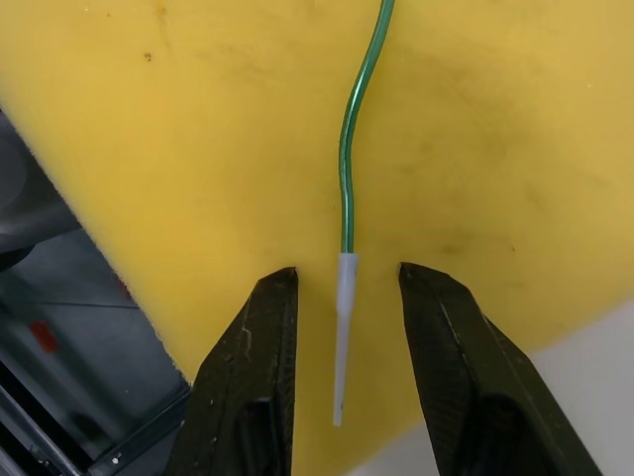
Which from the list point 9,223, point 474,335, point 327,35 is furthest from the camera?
point 9,223

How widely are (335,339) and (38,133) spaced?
0.095 meters

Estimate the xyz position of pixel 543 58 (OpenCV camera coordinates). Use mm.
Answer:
(57, -45, 97)

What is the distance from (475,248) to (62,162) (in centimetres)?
11.1

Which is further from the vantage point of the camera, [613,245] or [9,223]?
[9,223]

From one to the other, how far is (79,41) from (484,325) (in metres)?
0.116

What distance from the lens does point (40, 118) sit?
9.9 cm

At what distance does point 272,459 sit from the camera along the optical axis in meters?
0.064

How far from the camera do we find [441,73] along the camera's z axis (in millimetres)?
96

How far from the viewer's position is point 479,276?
102 mm

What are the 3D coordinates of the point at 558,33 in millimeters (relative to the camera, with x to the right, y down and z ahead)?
(61, -51, 96)

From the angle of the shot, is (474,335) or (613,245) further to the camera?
(613,245)

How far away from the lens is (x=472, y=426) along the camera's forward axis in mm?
62

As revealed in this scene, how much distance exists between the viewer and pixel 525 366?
0.208 ft

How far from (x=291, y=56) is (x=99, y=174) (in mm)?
58

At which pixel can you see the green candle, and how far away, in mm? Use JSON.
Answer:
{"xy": [347, 168], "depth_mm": 97}

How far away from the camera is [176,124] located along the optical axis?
0.323 feet

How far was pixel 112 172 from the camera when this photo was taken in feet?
0.327
